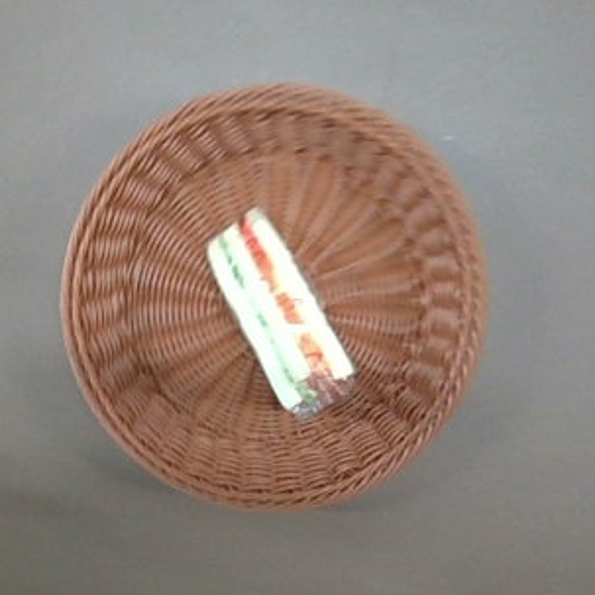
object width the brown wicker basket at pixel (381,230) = 11.5 inches
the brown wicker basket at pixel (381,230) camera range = 21.8 inches
